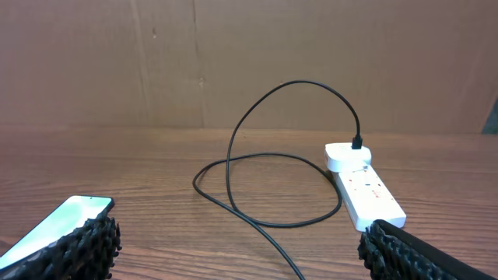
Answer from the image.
How far apart are the fingertips and the phone near (x=80, y=208)? Roughly is fine. Don't use digits.

thirty-seven centimetres

